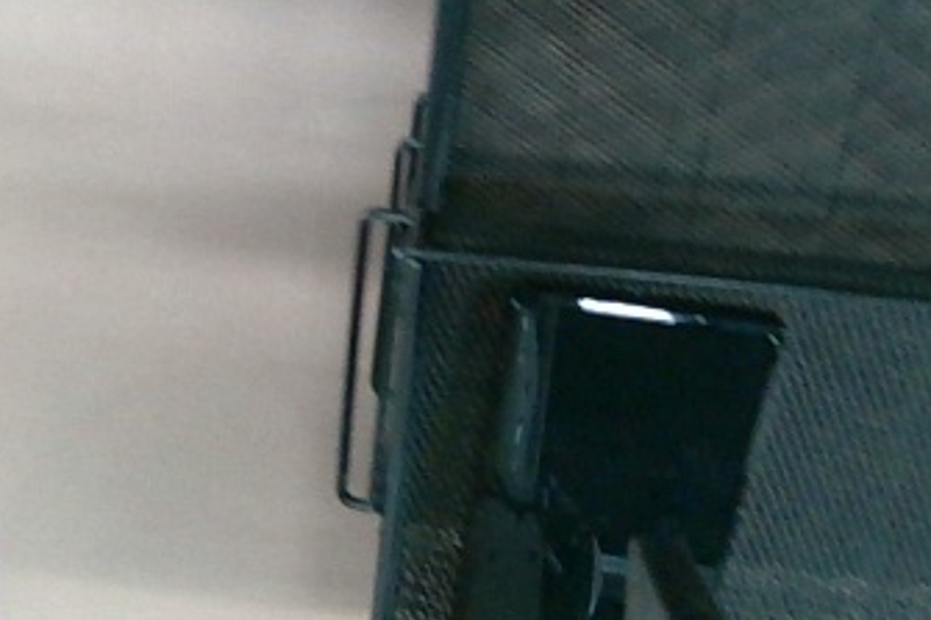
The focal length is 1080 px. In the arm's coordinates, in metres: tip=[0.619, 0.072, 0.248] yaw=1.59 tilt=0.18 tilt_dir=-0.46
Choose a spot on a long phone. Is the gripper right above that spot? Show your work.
Long phone: pixel (646, 443)
Where the gripper would land: (380, 281)
Gap right in the image ≈ 0.070 m
Gap up in the image ≈ -0.046 m
Image right, in the arm's axes = (cos(yaw), sin(yaw)) = (cos(1.59), sin(1.59)) = (-0.019, 1.000)
Image up, in the arm's axes = (-sin(yaw), cos(yaw)) = (-1.000, -0.019)
Move = gap right * image right + gap up * image up = 0.070 * (-0.019, 1.000) + (-0.046) * (-1.000, -0.019) = (0.045, 0.071) m
Goal = tip + move = (0.619, 0.072) + (0.045, 0.071) = (0.664, 0.143) m
Distance to move = sqrt(0.045^2 + 0.071^2) = 0.084 m
Lined up (within 0.02 m)? 0.084 >= 0.02, so no
